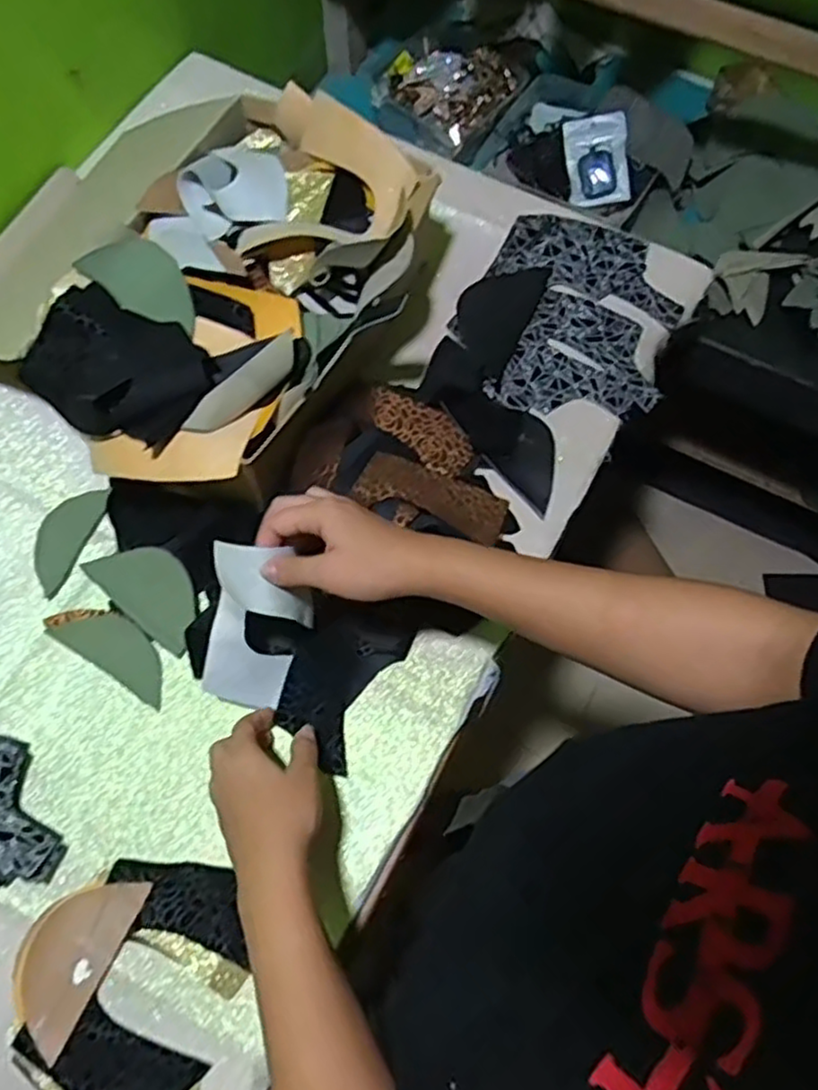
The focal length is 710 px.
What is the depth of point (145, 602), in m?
0.571
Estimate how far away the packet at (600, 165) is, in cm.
83.4
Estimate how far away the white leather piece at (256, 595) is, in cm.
50.1
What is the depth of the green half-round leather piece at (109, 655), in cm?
56.4
